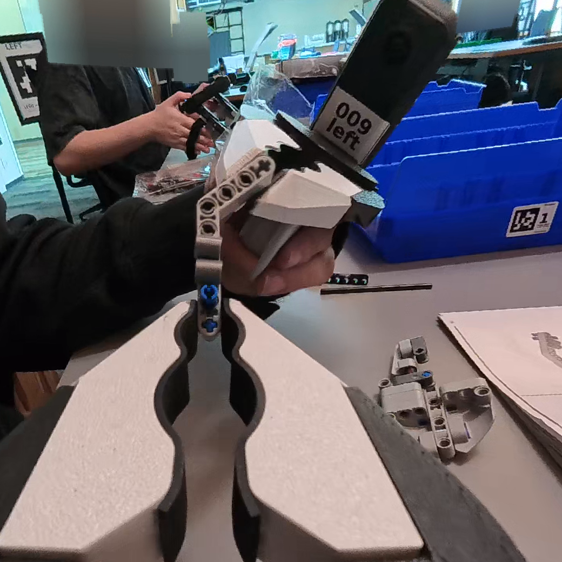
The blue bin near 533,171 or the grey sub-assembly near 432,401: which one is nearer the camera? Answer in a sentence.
The grey sub-assembly is the nearer one.
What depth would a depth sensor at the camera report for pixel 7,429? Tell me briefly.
Estimated at 0.271 m.
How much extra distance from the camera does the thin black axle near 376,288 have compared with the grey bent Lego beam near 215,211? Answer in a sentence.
It's 0.266 m farther away.
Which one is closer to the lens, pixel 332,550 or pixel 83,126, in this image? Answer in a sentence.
It looks like pixel 332,550 is nearer.
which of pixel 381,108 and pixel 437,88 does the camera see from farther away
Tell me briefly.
Farther: pixel 437,88
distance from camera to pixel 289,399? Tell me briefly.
Estimated at 0.089 m.
